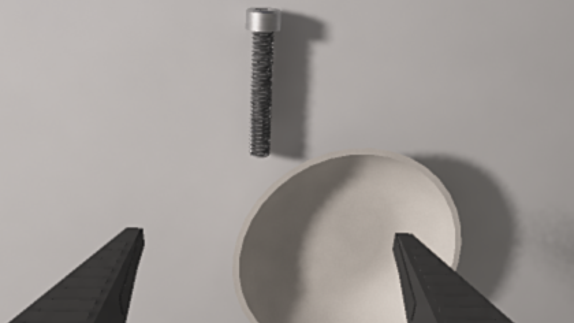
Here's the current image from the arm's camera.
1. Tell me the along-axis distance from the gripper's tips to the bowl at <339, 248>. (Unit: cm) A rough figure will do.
approximately 9 cm
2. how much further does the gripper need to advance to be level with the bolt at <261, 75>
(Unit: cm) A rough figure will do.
approximately 10 cm
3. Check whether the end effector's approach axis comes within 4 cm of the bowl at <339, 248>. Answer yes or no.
no
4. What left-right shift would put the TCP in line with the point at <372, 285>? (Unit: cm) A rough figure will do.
right: 5 cm
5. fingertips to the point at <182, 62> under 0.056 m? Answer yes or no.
no
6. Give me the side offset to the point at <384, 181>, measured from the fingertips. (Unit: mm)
right: 55 mm
